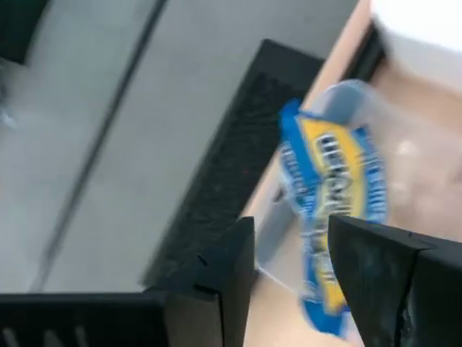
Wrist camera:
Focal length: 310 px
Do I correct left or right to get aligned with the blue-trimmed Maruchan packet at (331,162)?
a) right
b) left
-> a
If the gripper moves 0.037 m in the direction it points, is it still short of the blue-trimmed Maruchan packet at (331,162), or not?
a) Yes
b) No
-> a
